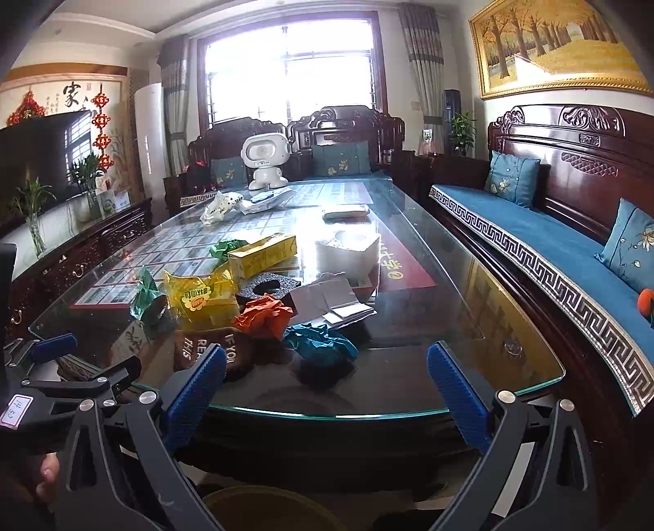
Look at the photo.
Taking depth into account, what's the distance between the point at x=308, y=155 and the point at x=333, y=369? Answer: 220.7 cm
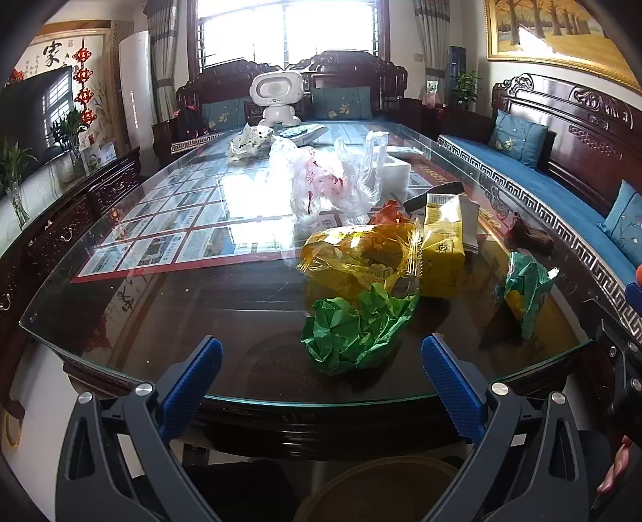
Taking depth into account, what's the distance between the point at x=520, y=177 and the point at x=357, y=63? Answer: 173.6 cm
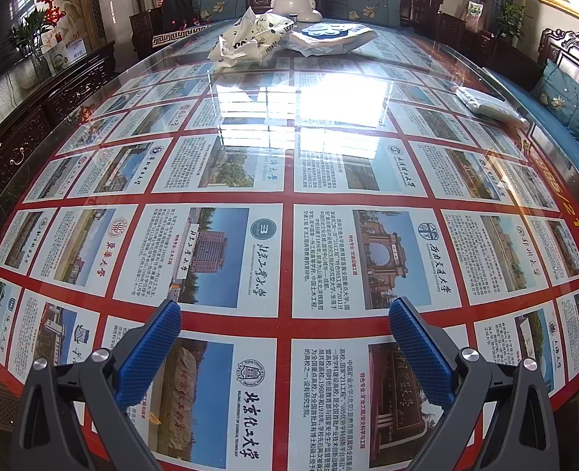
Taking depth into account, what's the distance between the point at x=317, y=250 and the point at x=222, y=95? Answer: 22.5 cm
